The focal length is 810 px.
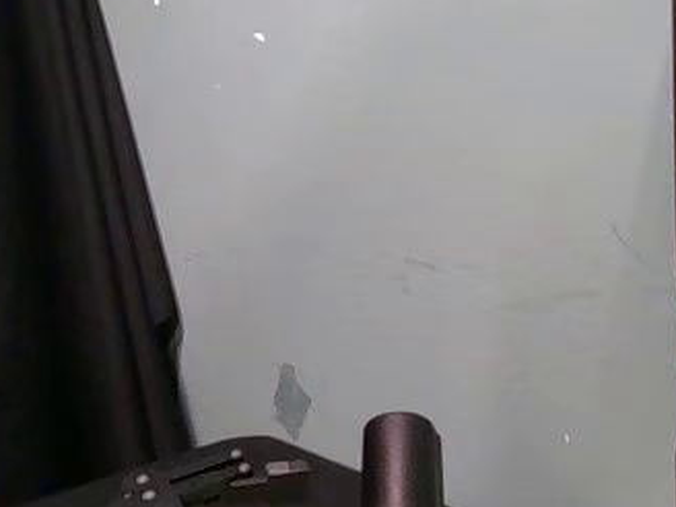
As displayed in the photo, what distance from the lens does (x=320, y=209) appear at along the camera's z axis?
678 mm

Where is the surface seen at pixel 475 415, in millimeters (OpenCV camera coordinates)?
(97, 115, 565)

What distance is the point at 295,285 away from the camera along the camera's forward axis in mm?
729

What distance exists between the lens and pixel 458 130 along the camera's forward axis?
53.6 centimetres

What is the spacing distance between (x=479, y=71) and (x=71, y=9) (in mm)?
562

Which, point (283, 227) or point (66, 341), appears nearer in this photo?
point (283, 227)

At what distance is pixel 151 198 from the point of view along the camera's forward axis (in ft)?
3.09

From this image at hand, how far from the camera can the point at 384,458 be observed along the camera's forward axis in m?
0.17

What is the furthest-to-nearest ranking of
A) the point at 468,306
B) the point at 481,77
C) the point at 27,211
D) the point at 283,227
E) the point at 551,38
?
the point at 27,211 > the point at 283,227 > the point at 468,306 > the point at 481,77 > the point at 551,38

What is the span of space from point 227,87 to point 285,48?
106 mm

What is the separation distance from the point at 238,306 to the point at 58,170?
0.25m

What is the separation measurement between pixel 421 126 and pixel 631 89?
6.44 inches

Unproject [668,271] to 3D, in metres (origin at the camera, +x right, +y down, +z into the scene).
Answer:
(0.175, 0.009, 0.426)

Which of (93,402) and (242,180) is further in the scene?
(93,402)

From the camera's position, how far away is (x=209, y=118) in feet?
2.62

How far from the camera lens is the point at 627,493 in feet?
1.52

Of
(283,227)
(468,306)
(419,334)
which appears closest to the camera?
(468,306)

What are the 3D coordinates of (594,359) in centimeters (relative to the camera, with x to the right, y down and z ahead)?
(15.2, 6.3, 47.3)

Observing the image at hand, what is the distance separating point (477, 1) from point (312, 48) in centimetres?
17.4

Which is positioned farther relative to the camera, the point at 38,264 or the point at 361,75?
the point at 38,264

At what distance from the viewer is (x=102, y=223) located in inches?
35.60

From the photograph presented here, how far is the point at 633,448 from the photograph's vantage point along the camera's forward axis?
0.46 meters

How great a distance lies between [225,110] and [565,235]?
0.39 meters
